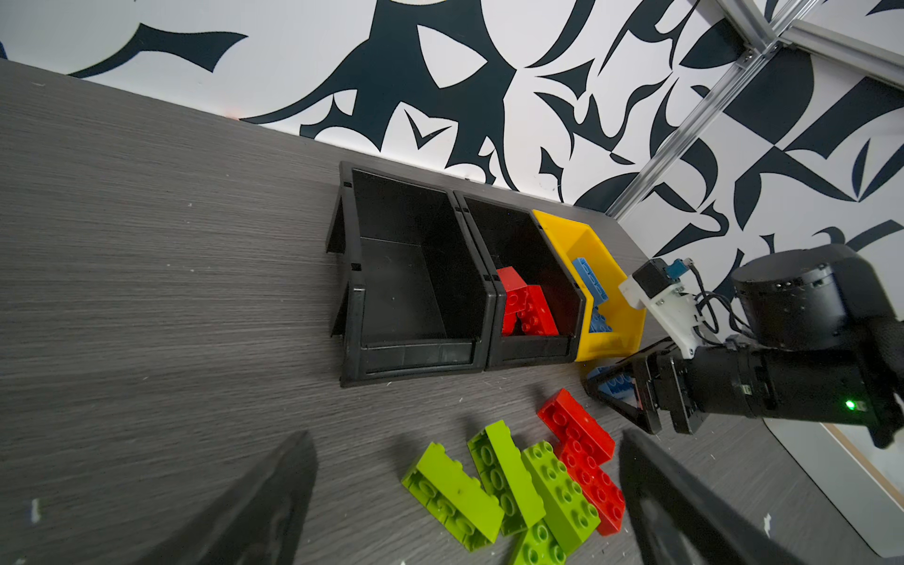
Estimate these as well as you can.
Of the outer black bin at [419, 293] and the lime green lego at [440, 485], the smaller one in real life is the lime green lego.
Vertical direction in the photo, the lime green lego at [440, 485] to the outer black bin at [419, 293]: up.
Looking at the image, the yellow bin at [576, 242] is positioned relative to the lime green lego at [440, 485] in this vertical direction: up.
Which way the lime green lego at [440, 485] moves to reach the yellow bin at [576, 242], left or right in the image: right.
